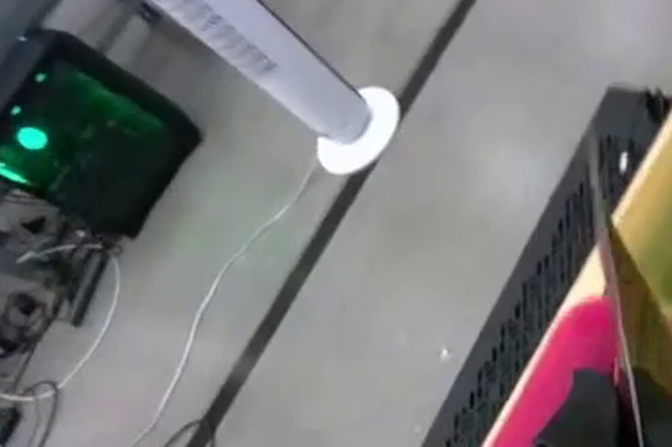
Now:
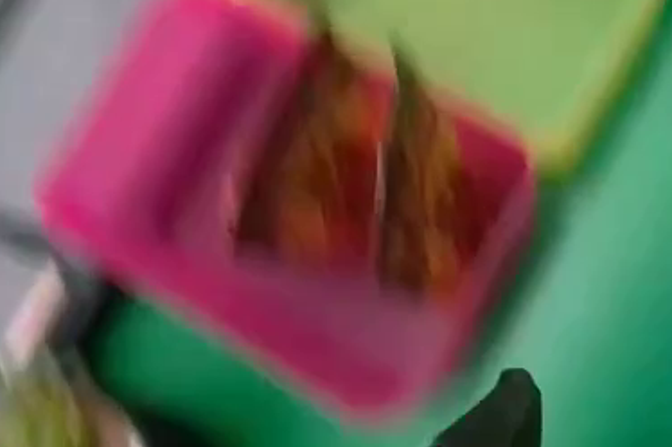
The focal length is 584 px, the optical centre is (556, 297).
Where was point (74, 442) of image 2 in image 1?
out of view
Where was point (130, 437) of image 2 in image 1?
out of view
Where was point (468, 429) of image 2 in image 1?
on the gripper
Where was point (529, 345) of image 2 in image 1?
out of view
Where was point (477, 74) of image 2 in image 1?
out of view
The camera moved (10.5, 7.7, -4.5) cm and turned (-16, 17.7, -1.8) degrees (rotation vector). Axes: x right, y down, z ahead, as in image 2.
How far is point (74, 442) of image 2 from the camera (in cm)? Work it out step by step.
Same point in image 1: out of view, so can't triangulate
Depth: about 23.8 cm
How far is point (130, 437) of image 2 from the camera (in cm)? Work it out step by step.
Same point in image 1: out of view, so can't triangulate
Depth: about 24.0 cm
